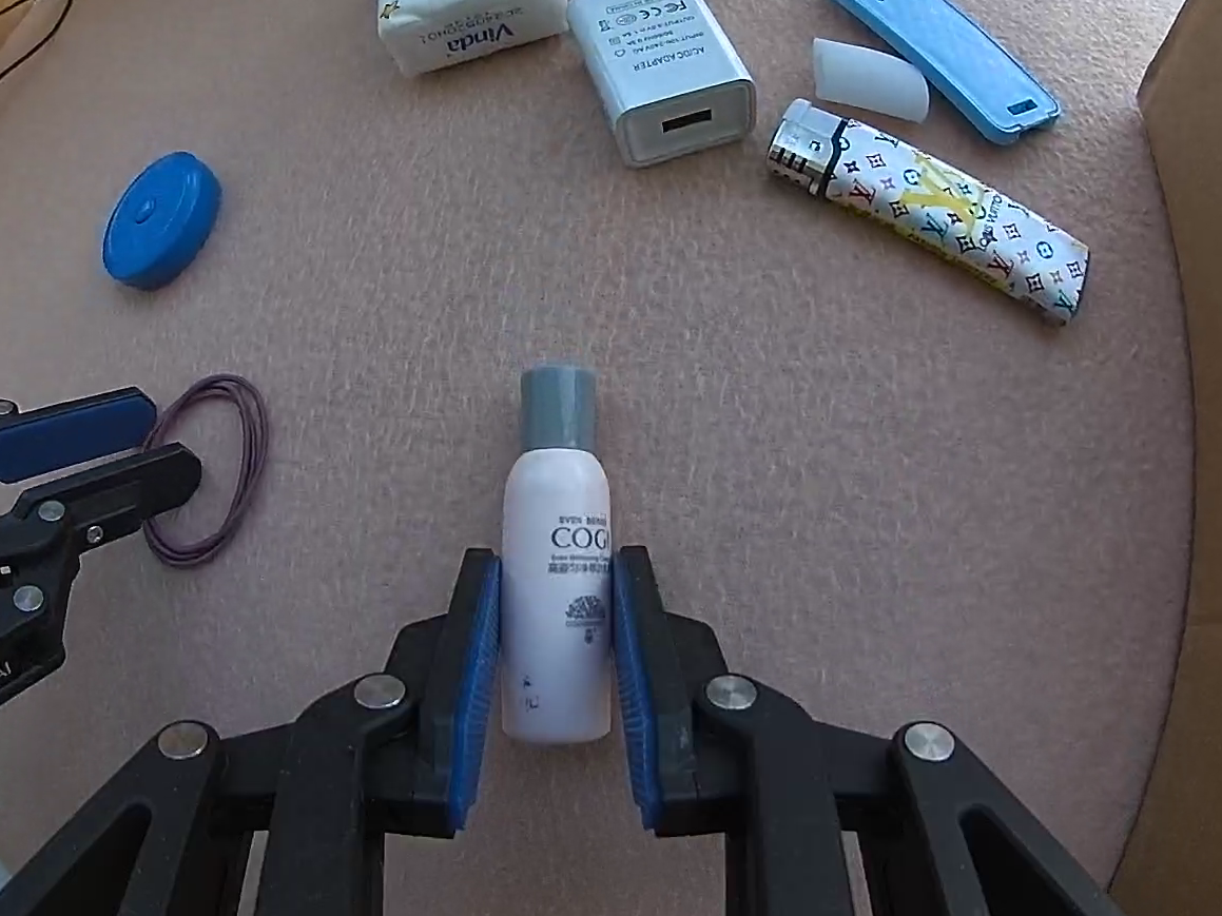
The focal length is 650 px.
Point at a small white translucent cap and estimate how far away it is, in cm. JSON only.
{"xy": [868, 76], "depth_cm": 13.3}
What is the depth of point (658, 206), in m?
0.148
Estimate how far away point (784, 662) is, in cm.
11.4
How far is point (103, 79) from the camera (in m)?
0.256
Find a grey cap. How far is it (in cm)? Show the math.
Location: (558, 409)
Edges: (558, 365), (558, 447)
Size in pixels = 447 - 365 = 82 px
Physical size ≈ 1.6 cm
Depth = focal length · physical size / size in pixels = 650 · 1.6 / 82 = 12.7 cm
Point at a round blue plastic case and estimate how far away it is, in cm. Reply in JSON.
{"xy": [163, 218], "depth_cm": 17.8}
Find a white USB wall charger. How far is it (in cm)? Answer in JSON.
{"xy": [662, 65], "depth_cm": 13.3}
